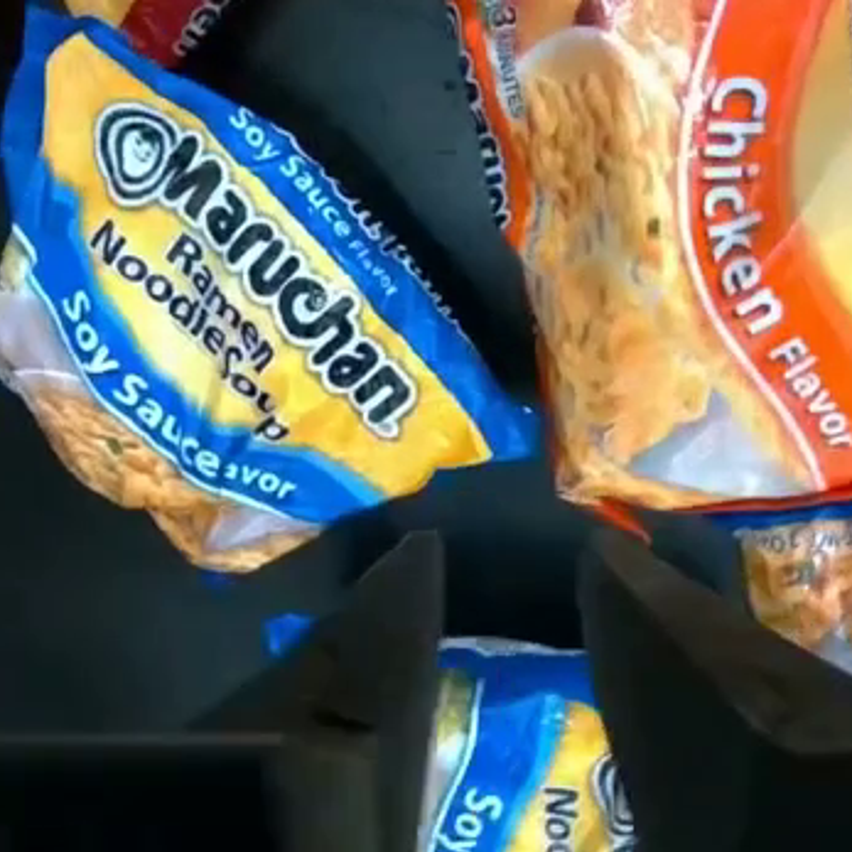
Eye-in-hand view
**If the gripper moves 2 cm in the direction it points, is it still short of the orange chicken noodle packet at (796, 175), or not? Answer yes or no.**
Yes.

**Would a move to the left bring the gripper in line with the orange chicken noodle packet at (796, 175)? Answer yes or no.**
No.

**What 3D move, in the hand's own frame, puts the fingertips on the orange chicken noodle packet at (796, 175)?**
5.1 cm to the right, 5.0 cm up and 5.5 cm forward.

